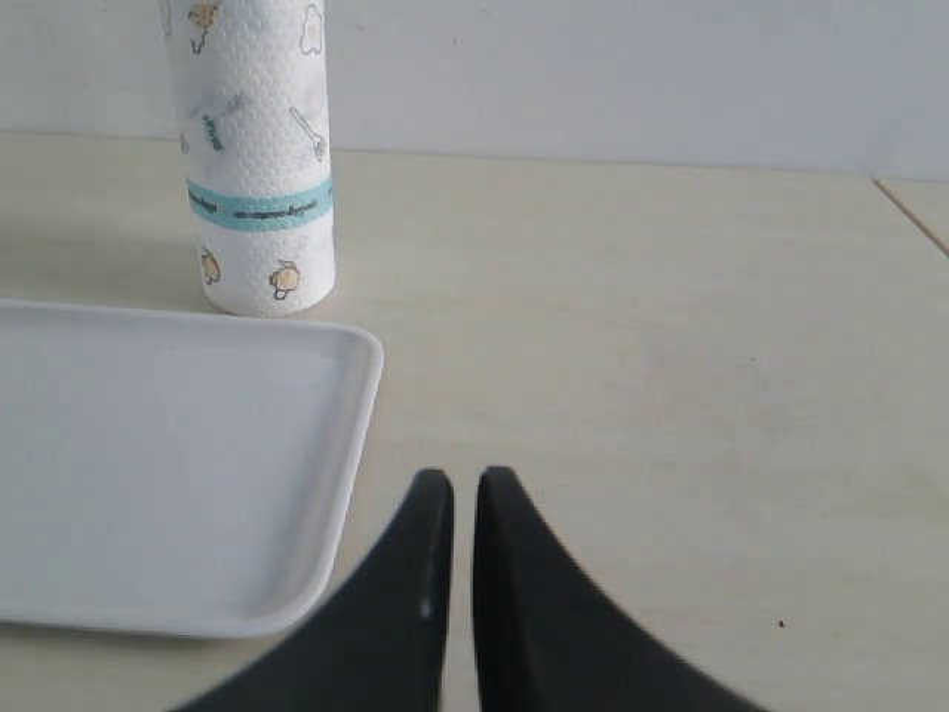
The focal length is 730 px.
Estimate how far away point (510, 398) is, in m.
0.40
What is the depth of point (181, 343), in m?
0.42
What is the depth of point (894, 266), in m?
0.53
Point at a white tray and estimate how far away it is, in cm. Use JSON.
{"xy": [180, 448], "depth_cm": 35.5}
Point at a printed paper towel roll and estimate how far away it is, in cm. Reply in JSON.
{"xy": [245, 58], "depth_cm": 36.3}
